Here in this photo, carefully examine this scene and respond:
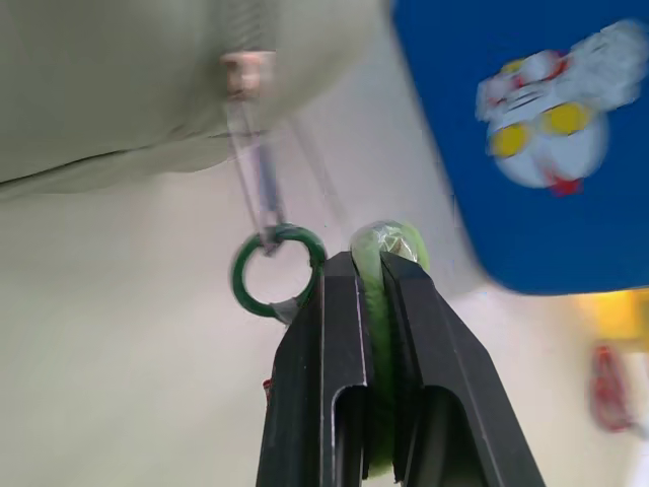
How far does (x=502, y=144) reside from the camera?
0.272m

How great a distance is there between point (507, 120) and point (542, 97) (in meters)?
0.024

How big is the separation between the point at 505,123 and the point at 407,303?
24.2cm

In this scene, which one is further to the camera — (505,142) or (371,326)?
(505,142)

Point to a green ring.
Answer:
(278, 270)

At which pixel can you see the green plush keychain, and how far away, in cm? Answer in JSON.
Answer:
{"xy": [390, 240], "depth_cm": 9.8}

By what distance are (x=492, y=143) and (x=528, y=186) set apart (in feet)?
0.125

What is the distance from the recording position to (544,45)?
0.237m

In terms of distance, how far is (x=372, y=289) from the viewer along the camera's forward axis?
79 mm

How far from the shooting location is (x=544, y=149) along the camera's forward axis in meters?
0.255

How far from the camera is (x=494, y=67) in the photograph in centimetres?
26.1

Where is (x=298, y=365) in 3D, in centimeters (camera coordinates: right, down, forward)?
(-0.4, 1.9, 6.2)

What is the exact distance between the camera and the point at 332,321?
2.61 inches

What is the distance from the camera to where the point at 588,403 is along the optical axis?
0.393m

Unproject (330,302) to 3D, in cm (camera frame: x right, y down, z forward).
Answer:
(0.1, 1.0, 7.0)

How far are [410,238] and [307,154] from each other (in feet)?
0.469

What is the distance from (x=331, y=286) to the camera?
2.89 inches

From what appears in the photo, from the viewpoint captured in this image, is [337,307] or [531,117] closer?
[337,307]
